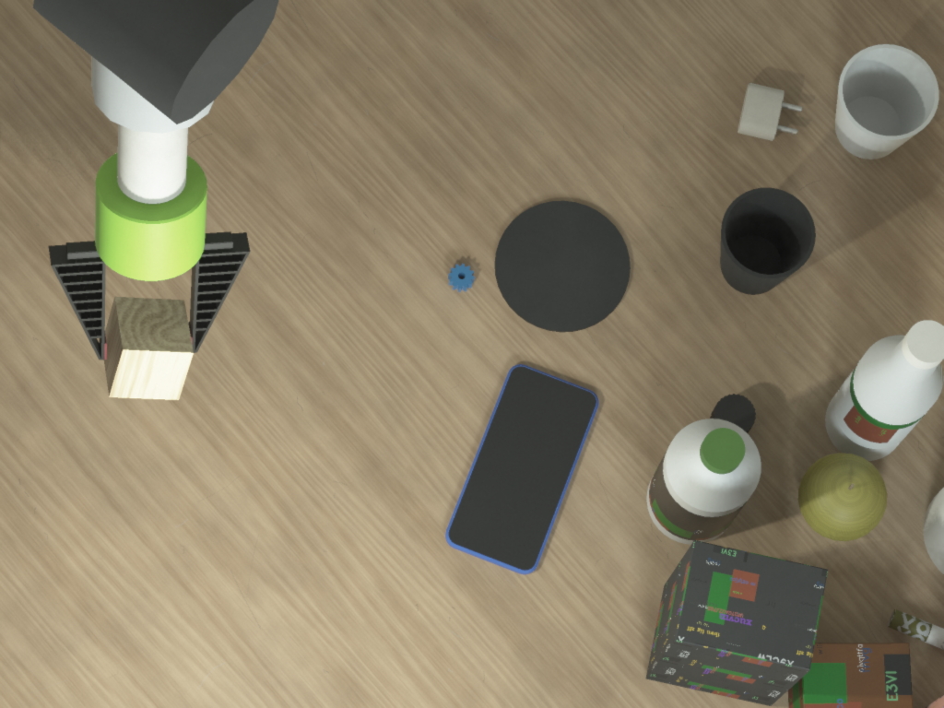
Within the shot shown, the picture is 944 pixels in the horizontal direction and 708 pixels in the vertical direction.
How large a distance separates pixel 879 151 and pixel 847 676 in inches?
16.12

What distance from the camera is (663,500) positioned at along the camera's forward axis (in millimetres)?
2127

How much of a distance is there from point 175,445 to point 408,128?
30.4 cm

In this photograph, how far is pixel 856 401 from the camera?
211.0 centimetres

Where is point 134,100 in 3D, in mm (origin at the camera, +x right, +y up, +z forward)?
(-200, 150, 1748)

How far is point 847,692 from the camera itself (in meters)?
2.10

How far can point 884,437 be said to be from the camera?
7.024 ft

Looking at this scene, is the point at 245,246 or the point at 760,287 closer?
the point at 245,246

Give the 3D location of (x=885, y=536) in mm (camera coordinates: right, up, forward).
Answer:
(308, -136, 2201)

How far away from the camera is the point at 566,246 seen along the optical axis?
2.24 m

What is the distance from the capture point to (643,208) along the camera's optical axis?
7.402 feet

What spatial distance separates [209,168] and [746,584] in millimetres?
539

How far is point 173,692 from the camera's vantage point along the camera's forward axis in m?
2.14

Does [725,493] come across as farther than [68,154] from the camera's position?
No

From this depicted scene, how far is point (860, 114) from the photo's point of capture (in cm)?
228.2

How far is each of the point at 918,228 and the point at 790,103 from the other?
138 mm

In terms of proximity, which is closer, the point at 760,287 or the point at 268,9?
the point at 268,9
